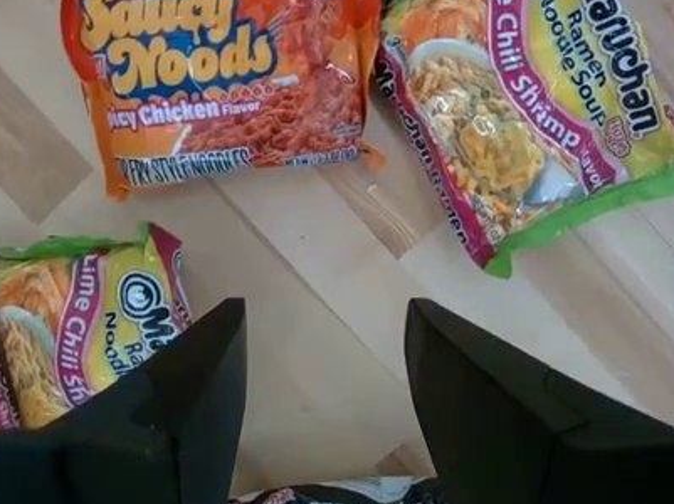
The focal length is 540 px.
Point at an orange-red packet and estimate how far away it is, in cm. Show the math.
Location: (221, 14)
Edge pixels: (78, 72), (377, 25)
Size in pixels = √((377 − 78)² + (72 − 25)²) = 303 px
Real size ≈ 13.7 cm
Distance from the camera = focal length × real size ÷ size in pixels = 540 × 13.7 ÷ 303 = 24.4 cm
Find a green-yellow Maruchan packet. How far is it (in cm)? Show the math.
Location: (552, 140)
Edge pixels: (416, 151), (641, 33)
Size in pixels = √((641 − 416)² + (151 − 33)²) = 254 px
Real size ≈ 11.0 cm
Distance from the camera = focal length × real size ÷ size in pixels = 540 × 11.0 ÷ 254 = 23.4 cm
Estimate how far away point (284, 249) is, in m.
0.29
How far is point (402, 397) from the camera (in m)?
0.30
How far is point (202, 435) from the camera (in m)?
0.07
